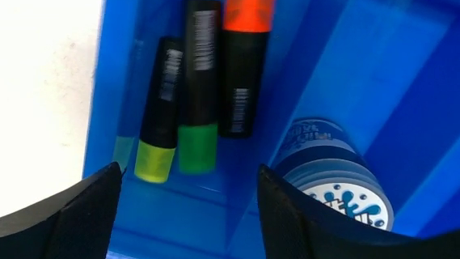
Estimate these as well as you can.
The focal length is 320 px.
The off-center distance of the blue bin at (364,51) from the gripper centerline is 106 mm right.
Measured along the approach axis, the fingertips are short of the blue bin by 81 mm.
